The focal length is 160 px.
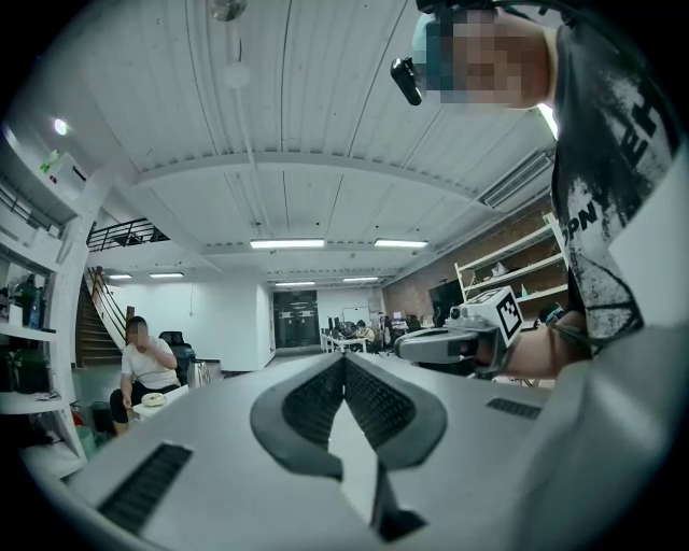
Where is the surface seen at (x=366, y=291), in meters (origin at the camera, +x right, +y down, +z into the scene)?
(0.751, 0.546, 5.309)

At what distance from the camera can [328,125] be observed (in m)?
1.232

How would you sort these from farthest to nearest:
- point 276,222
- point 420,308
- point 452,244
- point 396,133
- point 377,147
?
point 420,308
point 452,244
point 276,222
point 377,147
point 396,133

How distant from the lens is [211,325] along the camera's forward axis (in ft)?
11.239

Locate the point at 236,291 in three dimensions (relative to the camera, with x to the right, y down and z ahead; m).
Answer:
(-2.863, 0.440, 3.866)

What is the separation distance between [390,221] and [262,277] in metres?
3.882

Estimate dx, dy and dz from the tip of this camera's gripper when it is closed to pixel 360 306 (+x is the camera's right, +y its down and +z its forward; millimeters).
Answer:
(513, 958, 5009)

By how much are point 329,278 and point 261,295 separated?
2.096 m

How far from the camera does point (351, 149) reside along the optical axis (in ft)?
4.971

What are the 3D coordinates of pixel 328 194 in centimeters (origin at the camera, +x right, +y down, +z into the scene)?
(-21.1, -114.1, 215.7)

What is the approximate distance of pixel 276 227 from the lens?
8.970 ft

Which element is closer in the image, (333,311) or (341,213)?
(341,213)

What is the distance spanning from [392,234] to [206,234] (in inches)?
148.29

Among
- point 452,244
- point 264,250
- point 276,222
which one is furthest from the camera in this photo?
point 452,244

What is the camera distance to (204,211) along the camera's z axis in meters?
1.953

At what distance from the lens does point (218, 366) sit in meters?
3.142

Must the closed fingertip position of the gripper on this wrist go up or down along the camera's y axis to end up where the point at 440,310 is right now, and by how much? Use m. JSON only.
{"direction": "down", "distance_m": 0.847}

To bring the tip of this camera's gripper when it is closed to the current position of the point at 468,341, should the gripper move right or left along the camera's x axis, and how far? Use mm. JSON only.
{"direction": "right", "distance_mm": 152}

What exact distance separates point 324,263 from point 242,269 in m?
2.314

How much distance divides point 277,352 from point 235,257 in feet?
10.224

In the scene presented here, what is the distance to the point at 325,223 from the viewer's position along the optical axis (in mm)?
2822

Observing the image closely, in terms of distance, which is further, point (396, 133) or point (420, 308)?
point (420, 308)

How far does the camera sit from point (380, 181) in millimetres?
2005

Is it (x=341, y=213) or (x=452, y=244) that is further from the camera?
(x=452, y=244)

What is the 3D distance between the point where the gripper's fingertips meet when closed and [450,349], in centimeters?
14.3

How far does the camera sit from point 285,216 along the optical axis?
2.493m

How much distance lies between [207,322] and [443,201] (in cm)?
592.6
